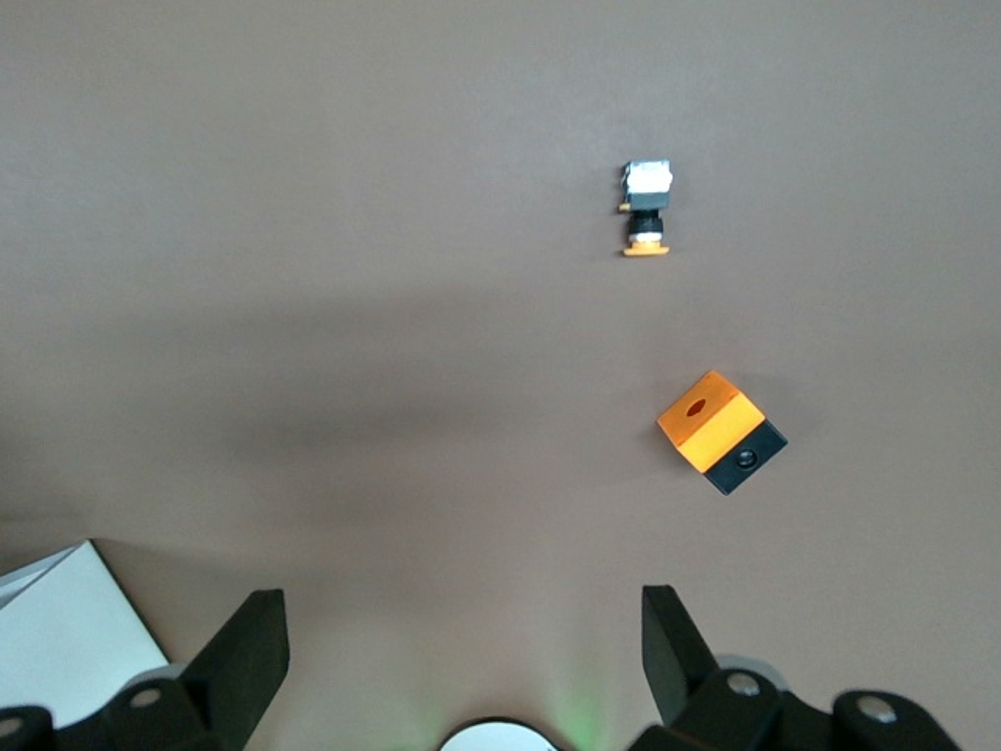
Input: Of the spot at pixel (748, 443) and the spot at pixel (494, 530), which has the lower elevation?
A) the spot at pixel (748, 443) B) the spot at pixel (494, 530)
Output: B
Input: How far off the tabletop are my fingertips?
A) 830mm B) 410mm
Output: B
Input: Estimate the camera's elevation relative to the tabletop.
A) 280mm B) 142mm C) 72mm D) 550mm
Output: D
